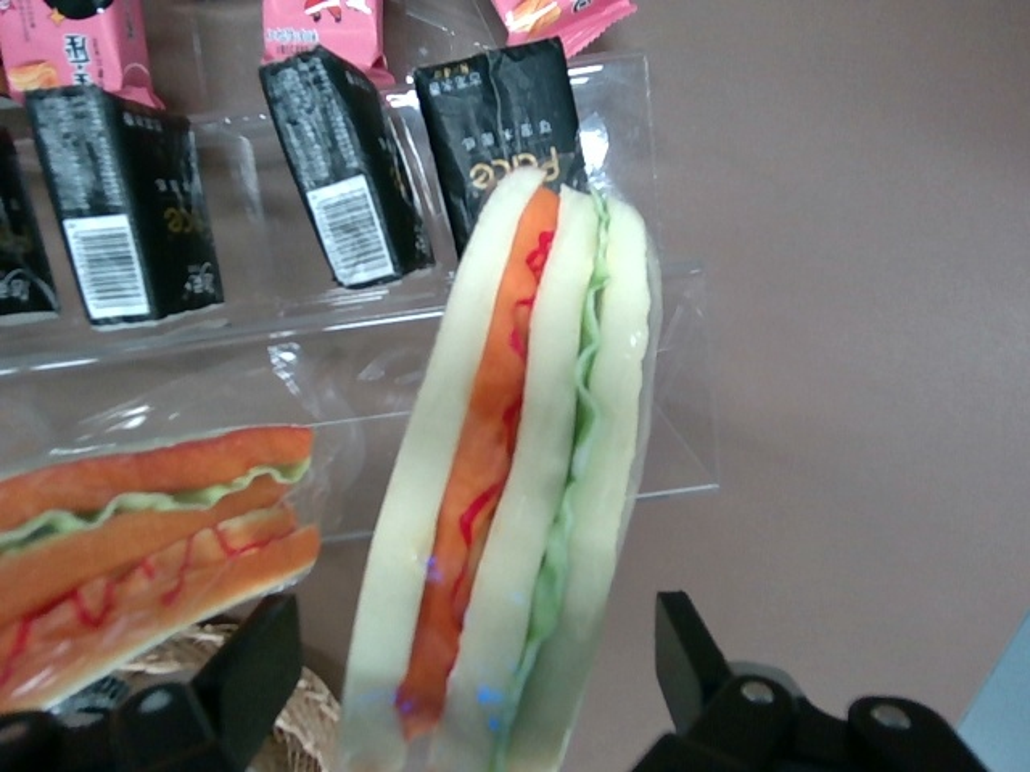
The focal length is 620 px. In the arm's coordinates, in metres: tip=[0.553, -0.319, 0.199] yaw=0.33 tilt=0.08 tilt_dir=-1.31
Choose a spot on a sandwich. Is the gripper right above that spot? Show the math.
Sandwich: pixel (515, 483)
Spot straight below the gripper: (483, 599)
Gap right in the picture ~ 0.009 m
Gap up in the picture ~ 0.036 m
Picture right, in the arm's axes = (cos(yaw), sin(yaw)) = (cos(0.33), sin(0.33)) = (0.946, 0.324)
Picture up, in the arm's axes = (-sin(yaw), cos(yaw)) = (-0.324, 0.946)
Move = gap right * picture right + gap up * picture up = 0.009 * (0.946, 0.324) + 0.036 * (-0.324, 0.946) = (-0.003, 0.037) m
New position = tip + move = (0.553, -0.319) + (-0.003, 0.037) = (0.550, -0.282) m
Length of the move = sqrt((-0.003)**2 + 0.037**2) = 0.037 m
Lined up (within 0.02 m)? 0.037 >= 0.02, so no
